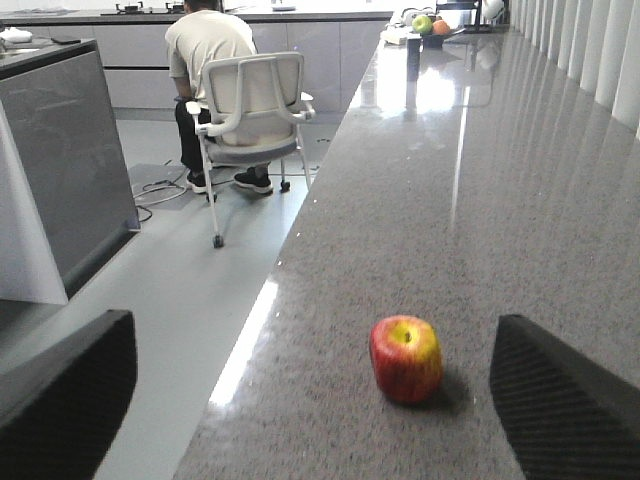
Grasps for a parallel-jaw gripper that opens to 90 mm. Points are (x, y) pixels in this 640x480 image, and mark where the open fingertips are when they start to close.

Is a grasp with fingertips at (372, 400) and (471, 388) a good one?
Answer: No

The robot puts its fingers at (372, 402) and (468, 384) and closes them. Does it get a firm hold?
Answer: No

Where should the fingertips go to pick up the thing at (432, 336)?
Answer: [[358, 355], [453, 364]]

